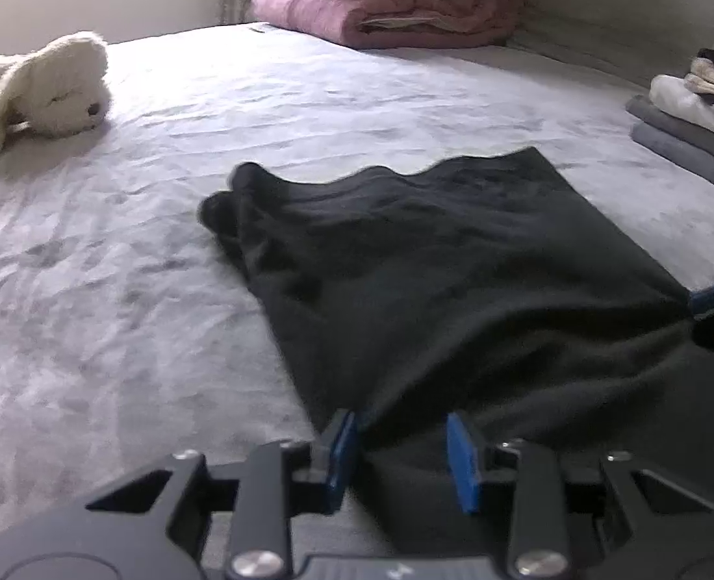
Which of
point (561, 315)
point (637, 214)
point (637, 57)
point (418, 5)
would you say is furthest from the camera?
point (418, 5)

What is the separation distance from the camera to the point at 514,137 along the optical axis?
1.566ft

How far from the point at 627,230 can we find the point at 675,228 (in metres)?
0.057

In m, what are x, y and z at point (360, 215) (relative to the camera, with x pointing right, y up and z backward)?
(0.002, 0.040, -0.261)

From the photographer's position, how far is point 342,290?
226 mm

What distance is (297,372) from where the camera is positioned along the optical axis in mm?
187

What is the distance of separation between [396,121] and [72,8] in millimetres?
2290

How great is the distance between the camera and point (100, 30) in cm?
190.4

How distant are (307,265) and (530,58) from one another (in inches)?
37.47

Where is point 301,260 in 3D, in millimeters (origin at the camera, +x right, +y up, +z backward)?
(-27, 14, -235)

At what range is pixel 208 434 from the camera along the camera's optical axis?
0.167m

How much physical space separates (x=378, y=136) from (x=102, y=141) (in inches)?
11.31

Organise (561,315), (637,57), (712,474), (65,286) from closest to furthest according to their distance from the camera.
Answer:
(712,474) → (561,315) → (65,286) → (637,57)

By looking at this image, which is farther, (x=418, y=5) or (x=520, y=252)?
(x=418, y=5)

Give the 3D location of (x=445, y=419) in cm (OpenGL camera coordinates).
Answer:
(3.2, -4.8, -17.3)

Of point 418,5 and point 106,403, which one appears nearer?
point 106,403

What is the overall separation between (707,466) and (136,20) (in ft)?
8.594

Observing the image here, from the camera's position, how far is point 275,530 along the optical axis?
2.68 inches

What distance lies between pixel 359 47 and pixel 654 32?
0.628 metres

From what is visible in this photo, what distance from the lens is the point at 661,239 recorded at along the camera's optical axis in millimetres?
305

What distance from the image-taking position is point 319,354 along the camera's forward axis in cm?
19.4

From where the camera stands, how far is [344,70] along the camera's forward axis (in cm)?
71.1
